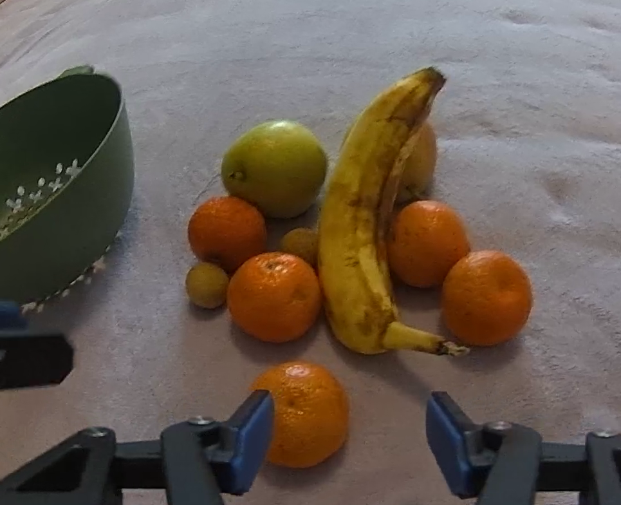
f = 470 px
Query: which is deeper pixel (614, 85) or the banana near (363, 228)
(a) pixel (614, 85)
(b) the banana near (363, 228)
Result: a
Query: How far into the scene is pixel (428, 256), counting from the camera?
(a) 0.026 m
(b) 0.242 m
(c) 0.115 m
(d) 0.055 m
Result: b
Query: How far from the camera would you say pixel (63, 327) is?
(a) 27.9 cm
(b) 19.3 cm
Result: a
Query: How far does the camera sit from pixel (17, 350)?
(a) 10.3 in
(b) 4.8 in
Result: b
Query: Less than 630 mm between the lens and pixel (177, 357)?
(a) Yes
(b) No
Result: a
